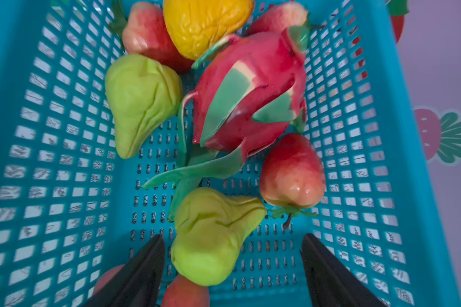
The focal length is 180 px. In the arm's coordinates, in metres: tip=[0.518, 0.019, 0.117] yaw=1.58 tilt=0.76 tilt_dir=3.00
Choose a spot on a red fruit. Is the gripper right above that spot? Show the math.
Red fruit: at (186, 294)
Going straight down, the gripper lands at: (224, 232)
Error right in the image ≈ -0.027 m
Error up in the image ≈ -0.045 m
Image right, in the arm's axes = (cos(yaw), sin(yaw)) = (cos(1.58), sin(1.58)) = (-0.009, 1.000)
Image up, in the arm's axes = (-sin(yaw), cos(yaw)) = (-1.000, -0.009)
Move = error right * image right + error up * image up = -0.027 * (-0.009, 1.000) + (-0.045) * (-1.000, -0.009) = (0.045, -0.027) m
Target = tip + move = (0.518, 0.019) + (0.045, -0.027) = (0.563, -0.008) m
Distance to move = sqrt(0.045^2 + (-0.027)^2) = 0.052 m
Lined up (within 0.02 m)? 0.052 >= 0.02, so no
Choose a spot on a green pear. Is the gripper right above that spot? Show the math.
Green pear: at (216, 221)
Going straight down, the gripper lands at: (224, 232)
Error right in the image ≈ -0.006 m
Error up in the image ≈ 0.007 m
Image right, in the arm's axes = (cos(yaw), sin(yaw)) = (cos(1.58), sin(1.58)) = (-0.009, 1.000)
Image up, in the arm's axes = (-sin(yaw), cos(yaw)) = (-1.000, -0.009)
Move = error right * image right + error up * image up = -0.006 * (-0.009, 1.000) + 0.007 * (-1.000, -0.009) = (-0.007, -0.006) m
Target = tip + move = (0.518, 0.019) + (-0.007, -0.006) = (0.511, 0.013) m
Distance to move = sqrt((-0.007)^2 + (-0.006)^2) = 0.009 m
Lined up (within 0.02 m)? 0.009 < 0.02, so yes
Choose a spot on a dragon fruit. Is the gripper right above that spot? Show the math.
Dragon fruit: at (248, 93)
Going straight down, the gripper lands at: (224, 232)
Error right in the image ≈ 0.011 m
Error up in the image ≈ 0.084 m
Image right, in the arm's axes = (cos(yaw), sin(yaw)) = (cos(1.58), sin(1.58)) = (-0.009, 1.000)
Image up, in the arm's axes = (-sin(yaw), cos(yaw)) = (-1.000, -0.009)
Move = error right * image right + error up * image up = 0.011 * (-0.009, 1.000) + 0.084 * (-1.000, -0.009) = (-0.084, 0.010) m
Target = tip + move = (0.518, 0.019) + (-0.084, 0.010) = (0.434, 0.029) m
Distance to move = sqrt((-0.084)^2 + 0.010^2) = 0.085 m
Lined up (within 0.02 m)? 0.085 >= 0.02, so no
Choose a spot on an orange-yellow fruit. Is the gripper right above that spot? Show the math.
Orange-yellow fruit: at (205, 14)
Going straight down, the gripper lands at: (224, 232)
Error right in the image ≈ -0.020 m
Error up in the image ≈ 0.167 m
Image right, in the arm's axes = (cos(yaw), sin(yaw)) = (cos(1.58), sin(1.58)) = (-0.009, 1.000)
Image up, in the arm's axes = (-sin(yaw), cos(yaw)) = (-1.000, -0.009)
Move = error right * image right + error up * image up = -0.020 * (-0.009, 1.000) + 0.167 * (-1.000, -0.009) = (-0.167, -0.022) m
Target = tip + move = (0.518, 0.019) + (-0.167, -0.022) = (0.351, -0.003) m
Distance to move = sqrt((-0.167)^2 + (-0.022)^2) = 0.168 m
Lined up (within 0.02 m)? 0.168 >= 0.02, so no
